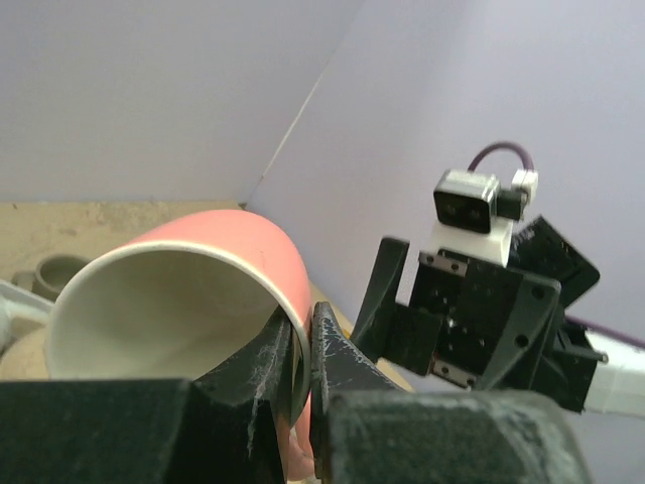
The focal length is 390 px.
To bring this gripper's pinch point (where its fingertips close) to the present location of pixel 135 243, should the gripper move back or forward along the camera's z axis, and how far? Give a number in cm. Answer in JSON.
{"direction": "back", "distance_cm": 3.7}

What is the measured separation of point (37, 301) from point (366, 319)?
0.280 metres

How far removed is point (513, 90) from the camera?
0.656m

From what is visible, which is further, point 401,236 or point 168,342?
point 401,236

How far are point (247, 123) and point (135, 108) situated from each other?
0.786 feet

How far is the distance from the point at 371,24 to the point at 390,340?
27.69 inches

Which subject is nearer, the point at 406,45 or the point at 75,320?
the point at 75,320

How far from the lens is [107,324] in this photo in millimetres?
139

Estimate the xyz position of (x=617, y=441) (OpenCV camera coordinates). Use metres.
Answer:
(0.471, 0.318, 0.631)

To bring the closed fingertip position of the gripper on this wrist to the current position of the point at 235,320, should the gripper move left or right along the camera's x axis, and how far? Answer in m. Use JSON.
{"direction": "left", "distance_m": 0.036}

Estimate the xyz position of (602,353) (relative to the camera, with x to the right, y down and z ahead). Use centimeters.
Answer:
(22.5, 8.8, 31.7)

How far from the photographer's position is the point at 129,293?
0.146m

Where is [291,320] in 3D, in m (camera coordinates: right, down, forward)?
(-0.011, 0.023, 0.118)

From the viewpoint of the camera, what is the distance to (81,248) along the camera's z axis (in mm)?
554

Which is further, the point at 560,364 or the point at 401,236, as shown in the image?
the point at 401,236

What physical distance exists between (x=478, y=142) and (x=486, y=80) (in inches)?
4.20

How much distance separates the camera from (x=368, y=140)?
80.4 centimetres

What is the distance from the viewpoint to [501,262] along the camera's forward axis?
0.276 m

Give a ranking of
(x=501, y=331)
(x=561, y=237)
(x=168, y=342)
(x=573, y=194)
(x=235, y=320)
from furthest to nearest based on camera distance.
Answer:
(x=573, y=194) → (x=561, y=237) → (x=501, y=331) → (x=235, y=320) → (x=168, y=342)

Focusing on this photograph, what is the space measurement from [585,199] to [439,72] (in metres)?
0.334

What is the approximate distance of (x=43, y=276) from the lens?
0.441 metres

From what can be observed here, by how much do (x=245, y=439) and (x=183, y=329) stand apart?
0.133 m

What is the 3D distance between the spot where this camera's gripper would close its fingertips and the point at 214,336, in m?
0.057

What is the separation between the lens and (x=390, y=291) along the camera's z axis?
293 millimetres

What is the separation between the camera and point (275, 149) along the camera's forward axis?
91.9 centimetres

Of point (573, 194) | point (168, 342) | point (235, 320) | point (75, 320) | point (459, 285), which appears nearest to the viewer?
point (75, 320)

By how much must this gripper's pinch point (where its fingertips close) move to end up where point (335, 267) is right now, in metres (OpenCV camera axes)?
(0.025, 0.024, 0.711)
